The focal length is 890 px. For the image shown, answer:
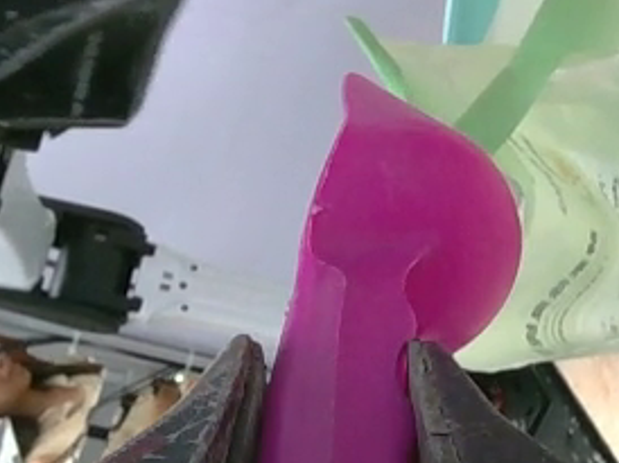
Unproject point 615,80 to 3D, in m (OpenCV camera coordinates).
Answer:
(0.109, -0.054, 0.309)

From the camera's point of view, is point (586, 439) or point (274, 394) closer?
point (274, 394)

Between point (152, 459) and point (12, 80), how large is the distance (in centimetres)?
26.7

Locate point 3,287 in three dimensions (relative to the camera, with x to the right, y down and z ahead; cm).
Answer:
(-22.9, 4.3, 68.1)

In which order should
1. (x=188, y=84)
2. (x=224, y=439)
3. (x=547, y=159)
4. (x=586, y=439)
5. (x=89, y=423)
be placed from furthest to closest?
(x=89, y=423) > (x=188, y=84) > (x=586, y=439) > (x=547, y=159) > (x=224, y=439)

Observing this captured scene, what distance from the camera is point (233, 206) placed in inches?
41.25

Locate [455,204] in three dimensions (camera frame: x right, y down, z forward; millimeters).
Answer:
(31, -6, 187)

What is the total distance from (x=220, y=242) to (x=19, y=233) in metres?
0.46

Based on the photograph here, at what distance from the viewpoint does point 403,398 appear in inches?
5.08

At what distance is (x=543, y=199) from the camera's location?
14.81 inches

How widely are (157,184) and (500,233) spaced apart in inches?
33.86

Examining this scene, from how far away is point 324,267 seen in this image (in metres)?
0.16

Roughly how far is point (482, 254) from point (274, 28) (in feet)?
2.67

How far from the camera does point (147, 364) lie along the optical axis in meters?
1.06

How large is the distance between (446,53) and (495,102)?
0.05 m

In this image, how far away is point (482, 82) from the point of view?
343 mm

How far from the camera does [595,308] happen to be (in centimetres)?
43.6

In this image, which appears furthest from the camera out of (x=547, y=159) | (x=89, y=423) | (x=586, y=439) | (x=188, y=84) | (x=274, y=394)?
(x=89, y=423)

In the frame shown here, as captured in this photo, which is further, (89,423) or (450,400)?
(89,423)

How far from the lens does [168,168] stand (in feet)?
3.34

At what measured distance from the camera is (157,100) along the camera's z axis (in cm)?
98.2

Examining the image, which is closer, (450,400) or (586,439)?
(450,400)

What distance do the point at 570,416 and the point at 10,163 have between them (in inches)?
18.00
